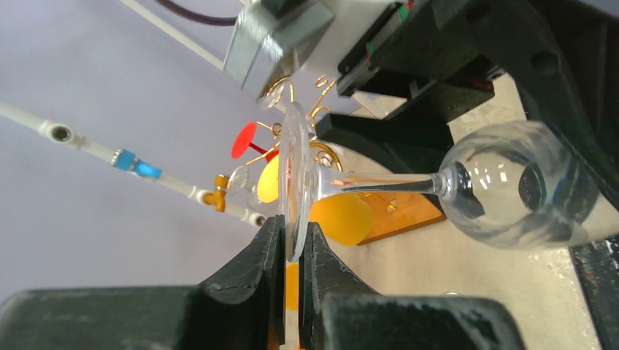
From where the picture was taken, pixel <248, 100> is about 1048 millimetres away.
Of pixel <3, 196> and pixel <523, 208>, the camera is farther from pixel <3, 196>.
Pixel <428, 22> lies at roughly 122 millimetres from the camera.
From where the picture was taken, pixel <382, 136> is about 184 millimetres away.
